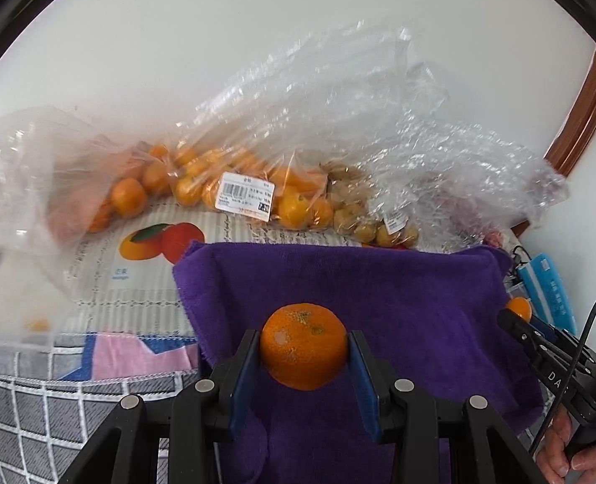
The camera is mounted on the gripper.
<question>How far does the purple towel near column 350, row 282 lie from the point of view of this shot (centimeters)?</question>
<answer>~21.7 cm.</answer>
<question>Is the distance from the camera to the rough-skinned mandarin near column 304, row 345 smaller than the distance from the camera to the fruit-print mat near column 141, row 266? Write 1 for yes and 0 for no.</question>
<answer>1</answer>
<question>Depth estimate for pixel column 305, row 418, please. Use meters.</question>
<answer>~0.142 m.</answer>
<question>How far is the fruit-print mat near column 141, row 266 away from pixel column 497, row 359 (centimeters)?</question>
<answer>~37.6 cm.</answer>
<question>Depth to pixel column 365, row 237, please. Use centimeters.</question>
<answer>~26.3 cm.</answer>
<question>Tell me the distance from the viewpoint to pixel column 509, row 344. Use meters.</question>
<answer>~0.204 m.</answer>
